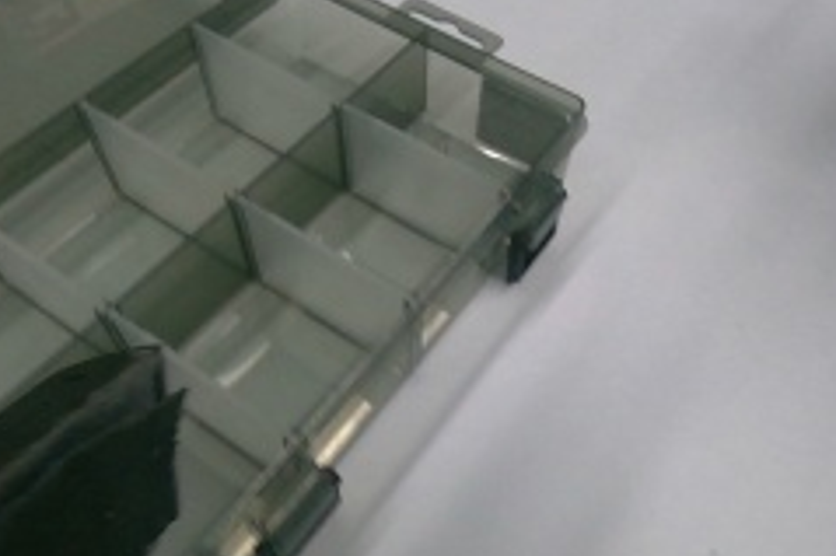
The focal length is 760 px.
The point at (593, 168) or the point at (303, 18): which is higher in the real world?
The point at (303, 18).
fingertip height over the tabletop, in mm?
113 mm.
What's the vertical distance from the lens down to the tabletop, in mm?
211 mm.
